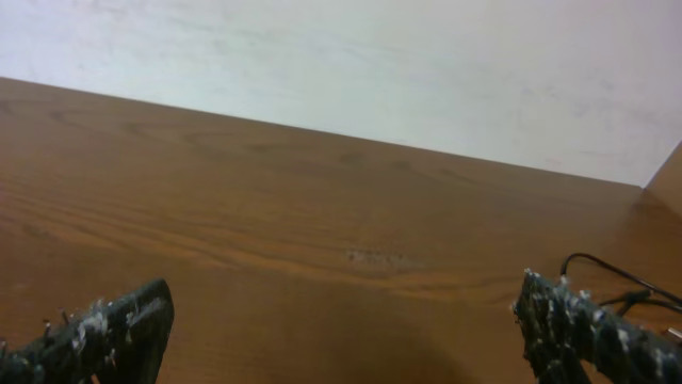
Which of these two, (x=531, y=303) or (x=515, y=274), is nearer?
(x=531, y=303)

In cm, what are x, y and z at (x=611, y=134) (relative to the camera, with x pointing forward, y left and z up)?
(57.7, -46.1, 9.4)

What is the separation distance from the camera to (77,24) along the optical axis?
53.5 cm

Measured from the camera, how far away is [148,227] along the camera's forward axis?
0.34m

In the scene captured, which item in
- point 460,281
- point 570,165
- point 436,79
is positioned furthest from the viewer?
point 570,165

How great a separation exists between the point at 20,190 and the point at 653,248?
769 millimetres

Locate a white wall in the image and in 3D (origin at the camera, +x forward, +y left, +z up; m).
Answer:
[373,65], at (0.537, -0.056, 0.194)

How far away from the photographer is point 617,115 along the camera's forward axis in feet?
1.84

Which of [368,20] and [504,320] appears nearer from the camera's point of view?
[504,320]

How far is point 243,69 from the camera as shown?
1.817 ft

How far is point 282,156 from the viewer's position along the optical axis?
510 millimetres

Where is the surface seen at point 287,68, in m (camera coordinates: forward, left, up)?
(0.548, 0.080, 0.193)

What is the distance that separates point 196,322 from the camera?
265 millimetres

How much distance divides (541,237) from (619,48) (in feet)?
1.06

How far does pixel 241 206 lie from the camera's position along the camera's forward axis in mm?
396

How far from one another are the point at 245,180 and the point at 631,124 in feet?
2.05

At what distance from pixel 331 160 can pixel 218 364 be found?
1.108 feet

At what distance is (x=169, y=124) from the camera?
0.54 meters
